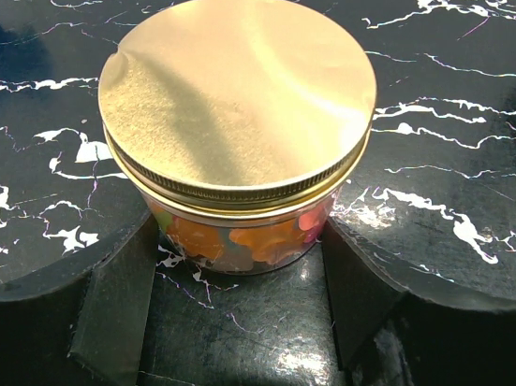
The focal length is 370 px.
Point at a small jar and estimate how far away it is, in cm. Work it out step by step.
Position in the image: (236, 99)
Opposite edges: (109, 59), (343, 183)
Span in pixels = sqrt((343 - 109)^2 + (183 - 59)^2) = 265 px
True span: about 7.6 cm
Distance from the camera = focal length * true span / span in pixels = 370 * 7.6 / 265 = 10.6 cm
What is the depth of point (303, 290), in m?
0.142
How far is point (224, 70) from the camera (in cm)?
10.4
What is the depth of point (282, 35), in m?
0.111
